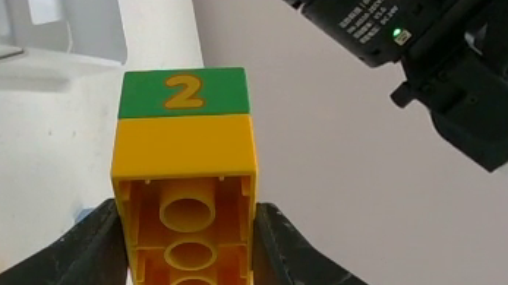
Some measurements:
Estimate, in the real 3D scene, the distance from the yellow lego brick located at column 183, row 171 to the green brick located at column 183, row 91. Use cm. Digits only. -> 2.6
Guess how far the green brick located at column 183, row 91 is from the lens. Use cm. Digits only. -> 13.9
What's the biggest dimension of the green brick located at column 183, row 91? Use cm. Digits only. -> 3.0
